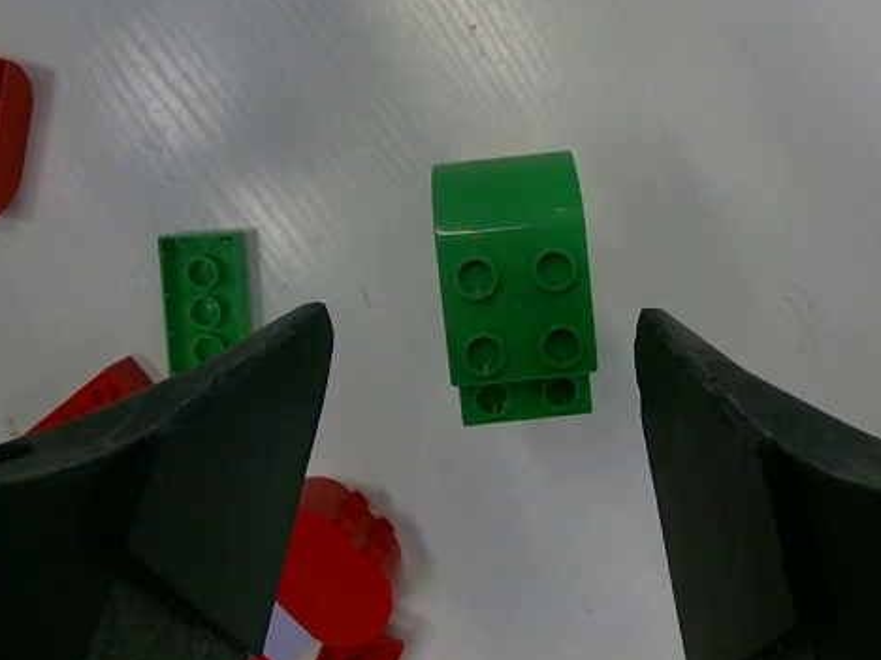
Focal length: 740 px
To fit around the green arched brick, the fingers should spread 32 millimeters.
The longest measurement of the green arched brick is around 61 millimeters.
